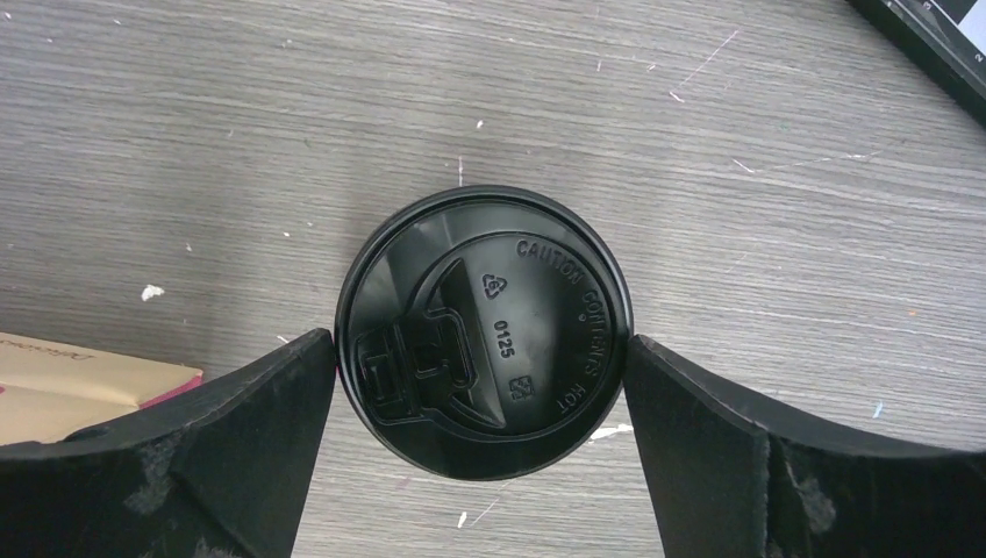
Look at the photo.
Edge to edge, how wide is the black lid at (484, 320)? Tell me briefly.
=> The black lid at (484, 320) is approximately 85 millimetres in width.
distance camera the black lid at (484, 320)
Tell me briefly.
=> The black lid at (484, 320) lies at roughly 143 millimetres from the camera.
